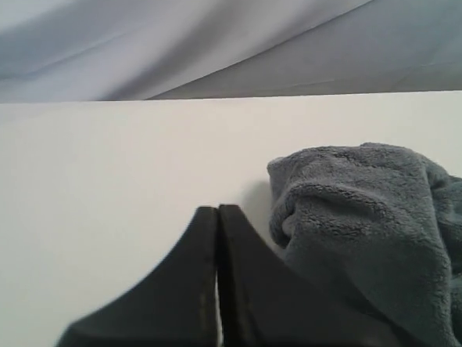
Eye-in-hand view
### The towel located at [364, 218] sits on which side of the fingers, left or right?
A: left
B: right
B

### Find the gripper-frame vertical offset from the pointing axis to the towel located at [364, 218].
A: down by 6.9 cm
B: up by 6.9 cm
A

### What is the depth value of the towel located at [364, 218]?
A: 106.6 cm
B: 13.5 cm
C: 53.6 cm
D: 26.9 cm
D

